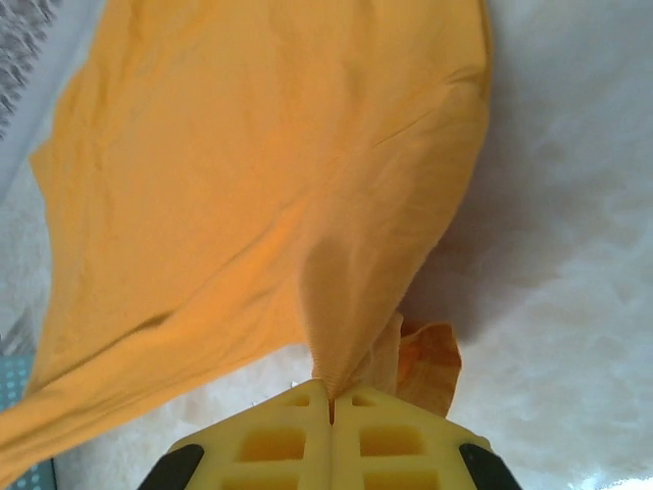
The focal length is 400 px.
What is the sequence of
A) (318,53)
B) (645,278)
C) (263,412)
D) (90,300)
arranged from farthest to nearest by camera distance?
(90,300), (318,53), (645,278), (263,412)

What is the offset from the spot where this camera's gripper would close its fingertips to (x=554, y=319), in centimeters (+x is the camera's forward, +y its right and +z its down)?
(9.9, 10.9, -0.2)

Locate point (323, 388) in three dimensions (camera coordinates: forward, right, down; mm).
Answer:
(84, -1, 29)

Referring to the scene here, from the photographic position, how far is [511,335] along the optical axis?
0.204 m

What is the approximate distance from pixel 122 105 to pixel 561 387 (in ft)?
1.616

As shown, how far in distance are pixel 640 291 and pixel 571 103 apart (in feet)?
0.303

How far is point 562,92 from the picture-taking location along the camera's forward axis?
194mm

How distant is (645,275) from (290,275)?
197 millimetres

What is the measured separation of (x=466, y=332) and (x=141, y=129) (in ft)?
1.266

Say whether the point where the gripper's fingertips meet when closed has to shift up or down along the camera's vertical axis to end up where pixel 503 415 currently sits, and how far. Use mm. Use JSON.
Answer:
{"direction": "down", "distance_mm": 50}

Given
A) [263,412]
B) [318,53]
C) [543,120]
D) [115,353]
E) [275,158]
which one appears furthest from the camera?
[115,353]

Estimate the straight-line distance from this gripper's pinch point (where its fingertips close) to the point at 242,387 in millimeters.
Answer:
255

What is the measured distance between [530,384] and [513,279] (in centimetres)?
5.2

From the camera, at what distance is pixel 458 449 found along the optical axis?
0.062 meters

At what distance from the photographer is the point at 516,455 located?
19.9 centimetres

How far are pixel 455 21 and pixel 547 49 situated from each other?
52mm

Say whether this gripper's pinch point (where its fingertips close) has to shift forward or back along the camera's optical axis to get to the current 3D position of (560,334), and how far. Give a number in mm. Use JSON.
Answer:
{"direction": "forward", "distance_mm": 97}

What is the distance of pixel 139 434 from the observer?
1.385ft

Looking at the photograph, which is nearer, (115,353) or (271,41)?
(271,41)

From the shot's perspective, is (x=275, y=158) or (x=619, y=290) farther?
(x=275, y=158)

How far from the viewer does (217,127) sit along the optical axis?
0.350 metres

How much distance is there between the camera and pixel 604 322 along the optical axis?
7.08 inches

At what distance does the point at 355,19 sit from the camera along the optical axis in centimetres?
26.1

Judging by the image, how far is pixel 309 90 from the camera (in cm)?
28.4

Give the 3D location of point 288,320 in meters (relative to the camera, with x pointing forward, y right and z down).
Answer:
(0.282, -0.027, 0.050)

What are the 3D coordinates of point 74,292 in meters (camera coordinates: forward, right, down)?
(0.503, -0.318, 0.054)

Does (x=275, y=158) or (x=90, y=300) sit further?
(x=90, y=300)
